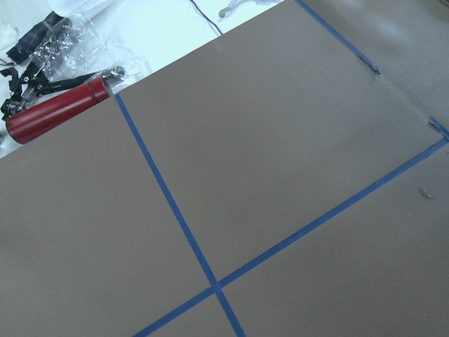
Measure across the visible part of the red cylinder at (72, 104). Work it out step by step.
Physical span ≈ 22.3 cm
Opposite edges: (9, 133), (106, 89)
Apparent span = √((106 - 9)² + (133 - 89)²) = 107 px
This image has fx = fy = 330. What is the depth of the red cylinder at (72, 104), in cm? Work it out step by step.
Depth = focal length · physical span / apparent span = 330 · 22.3 / 107 = 68.8 cm
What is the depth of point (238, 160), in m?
0.518
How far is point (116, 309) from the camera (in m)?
0.451
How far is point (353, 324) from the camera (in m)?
0.399
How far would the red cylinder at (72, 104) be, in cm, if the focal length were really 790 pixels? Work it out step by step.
Depth = focal length · physical span / apparent span = 790 · 22.3 / 107 = 164.6 cm
